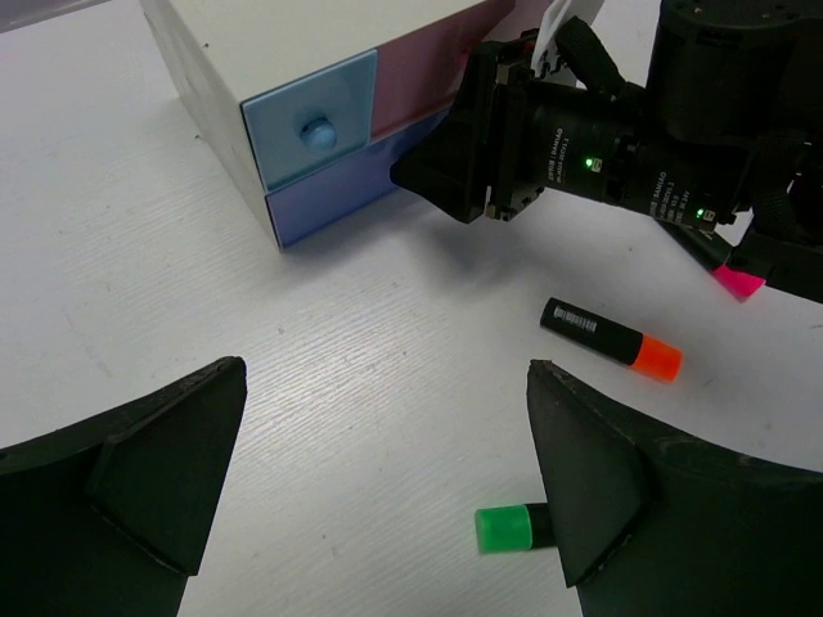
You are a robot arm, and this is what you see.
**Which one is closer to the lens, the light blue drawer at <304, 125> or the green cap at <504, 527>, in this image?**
the light blue drawer

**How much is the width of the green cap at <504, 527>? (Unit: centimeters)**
~3.4 centimeters

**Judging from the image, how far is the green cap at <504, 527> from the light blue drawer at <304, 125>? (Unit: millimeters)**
~268 millimeters

